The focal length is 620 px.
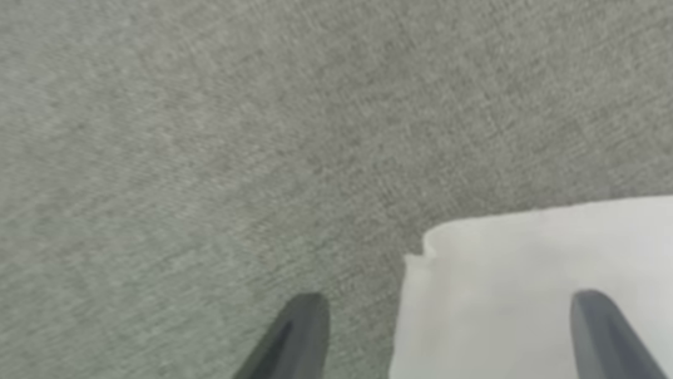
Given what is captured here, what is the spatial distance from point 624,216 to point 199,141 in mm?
84

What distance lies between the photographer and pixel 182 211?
12.6cm

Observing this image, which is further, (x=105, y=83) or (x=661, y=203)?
(x=105, y=83)

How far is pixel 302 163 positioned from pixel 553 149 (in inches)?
1.92

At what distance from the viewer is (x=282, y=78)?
12.7 centimetres

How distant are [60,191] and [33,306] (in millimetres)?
23

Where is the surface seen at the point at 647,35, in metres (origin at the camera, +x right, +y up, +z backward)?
(0.061, 0.031, -0.116)

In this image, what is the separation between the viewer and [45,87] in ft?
0.449

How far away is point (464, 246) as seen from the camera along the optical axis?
0.115 m

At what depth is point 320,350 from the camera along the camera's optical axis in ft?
0.330

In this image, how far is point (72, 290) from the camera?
128 millimetres

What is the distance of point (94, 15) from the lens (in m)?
0.138

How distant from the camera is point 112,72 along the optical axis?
13.5cm

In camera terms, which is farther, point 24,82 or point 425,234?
point 24,82

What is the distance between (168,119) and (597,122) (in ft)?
0.275

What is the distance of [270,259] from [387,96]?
0.128 feet

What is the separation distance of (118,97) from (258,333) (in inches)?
2.12

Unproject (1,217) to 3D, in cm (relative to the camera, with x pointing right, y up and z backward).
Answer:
(-6.3, -0.6, -13.3)

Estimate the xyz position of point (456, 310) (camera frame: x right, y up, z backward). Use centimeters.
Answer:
(2.3, -2.3, -11.3)

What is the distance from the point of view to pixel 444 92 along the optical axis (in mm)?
121
